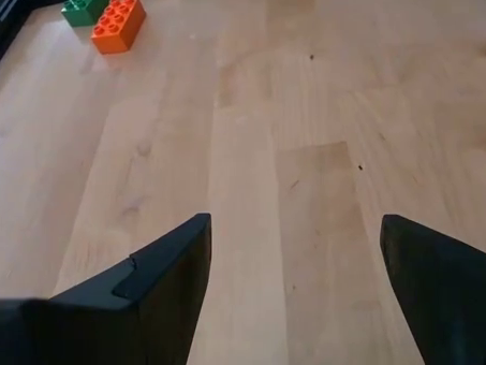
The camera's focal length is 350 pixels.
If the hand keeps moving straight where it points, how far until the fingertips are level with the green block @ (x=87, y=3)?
around 0.318 m
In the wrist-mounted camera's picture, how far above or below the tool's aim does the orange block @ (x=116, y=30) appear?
0.073 m up
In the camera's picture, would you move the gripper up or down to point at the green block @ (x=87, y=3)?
up
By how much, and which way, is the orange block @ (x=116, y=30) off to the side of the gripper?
0.154 m to the left
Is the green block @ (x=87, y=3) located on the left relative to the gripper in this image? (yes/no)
yes
